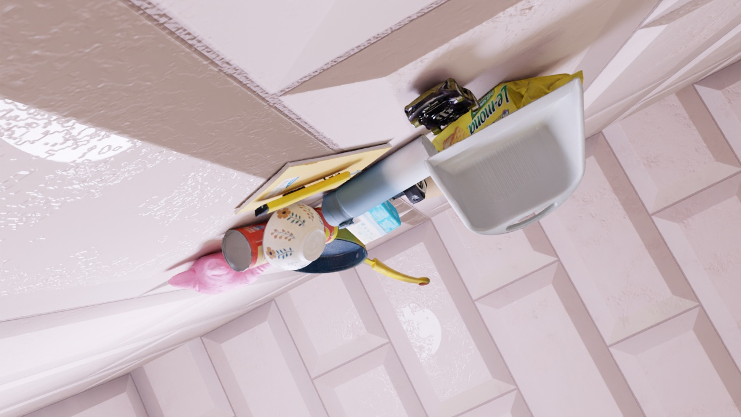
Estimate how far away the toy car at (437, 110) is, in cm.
64.3
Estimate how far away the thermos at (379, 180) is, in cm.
89.0
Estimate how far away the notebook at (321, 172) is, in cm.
76.3
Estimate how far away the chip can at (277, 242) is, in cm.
91.9
